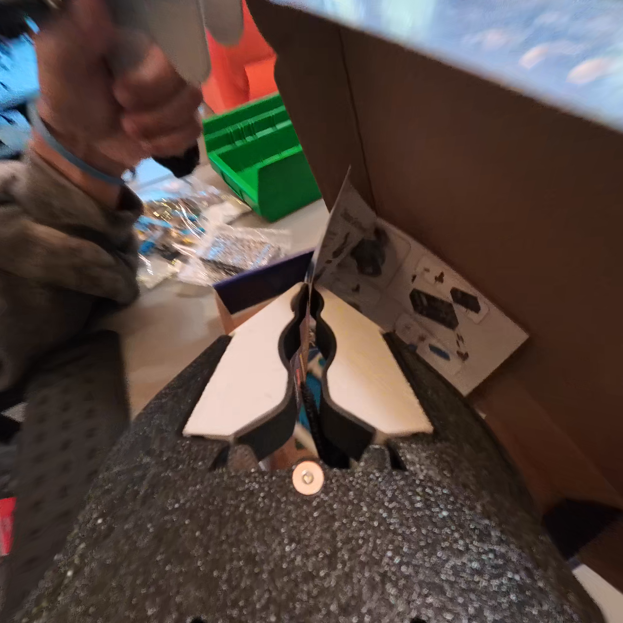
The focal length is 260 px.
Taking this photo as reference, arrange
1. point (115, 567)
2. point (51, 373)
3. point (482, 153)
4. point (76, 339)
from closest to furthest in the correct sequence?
point (115, 567), point (482, 153), point (51, 373), point (76, 339)

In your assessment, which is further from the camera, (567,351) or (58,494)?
(58,494)

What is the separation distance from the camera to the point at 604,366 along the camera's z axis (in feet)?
0.406

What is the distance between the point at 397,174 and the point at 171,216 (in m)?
0.364

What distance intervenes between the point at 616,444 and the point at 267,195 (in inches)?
16.91

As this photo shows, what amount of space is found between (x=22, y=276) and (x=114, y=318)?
121 mm

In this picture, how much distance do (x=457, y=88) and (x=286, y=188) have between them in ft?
1.100

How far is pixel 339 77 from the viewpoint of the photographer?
18.0 centimetres

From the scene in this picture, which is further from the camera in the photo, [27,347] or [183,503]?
[27,347]

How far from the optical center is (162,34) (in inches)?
4.94

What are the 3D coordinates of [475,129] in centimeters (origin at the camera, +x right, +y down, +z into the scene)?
(7.1, -7.9, 11.4)

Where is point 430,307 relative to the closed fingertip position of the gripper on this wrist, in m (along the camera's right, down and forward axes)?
(0.101, 0.012, 0.068)

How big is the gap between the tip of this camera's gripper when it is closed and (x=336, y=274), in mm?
84

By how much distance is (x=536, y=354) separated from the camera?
16.4cm

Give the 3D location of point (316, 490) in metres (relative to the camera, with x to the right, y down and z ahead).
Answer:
(0.001, 0.035, 0.051)

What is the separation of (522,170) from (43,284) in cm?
39.4

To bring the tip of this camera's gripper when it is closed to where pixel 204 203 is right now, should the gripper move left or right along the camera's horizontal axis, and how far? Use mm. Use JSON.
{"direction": "left", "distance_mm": 185}

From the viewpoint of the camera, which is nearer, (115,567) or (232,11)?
(115,567)

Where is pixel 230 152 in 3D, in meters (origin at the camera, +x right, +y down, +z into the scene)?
(-0.158, -0.308, 0.508)

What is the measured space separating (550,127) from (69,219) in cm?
34.7

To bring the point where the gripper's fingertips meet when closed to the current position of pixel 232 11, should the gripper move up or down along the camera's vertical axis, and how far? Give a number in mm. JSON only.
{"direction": "up", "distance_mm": 156}

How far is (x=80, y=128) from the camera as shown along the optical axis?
0.599ft

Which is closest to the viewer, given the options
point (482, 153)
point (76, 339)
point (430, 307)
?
point (482, 153)

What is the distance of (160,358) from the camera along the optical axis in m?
0.326

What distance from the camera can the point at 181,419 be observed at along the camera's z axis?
0.219 ft

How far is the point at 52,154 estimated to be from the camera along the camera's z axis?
0.208 meters

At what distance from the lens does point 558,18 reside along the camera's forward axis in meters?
0.065
